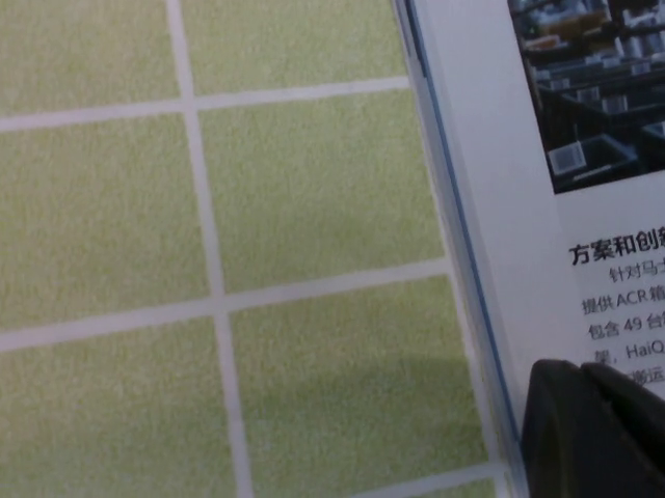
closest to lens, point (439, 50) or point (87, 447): point (87, 447)
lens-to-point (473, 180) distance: 14.0 cm
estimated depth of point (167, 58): 13.5 cm
